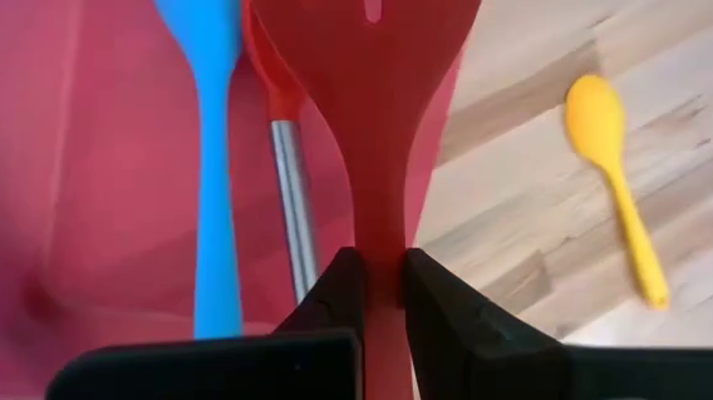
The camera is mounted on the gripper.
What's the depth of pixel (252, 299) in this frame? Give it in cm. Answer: approx. 24.9 cm
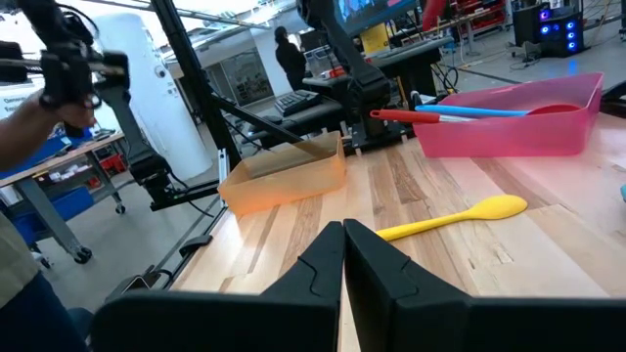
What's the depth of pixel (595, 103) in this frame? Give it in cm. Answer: approx. 46.5 cm
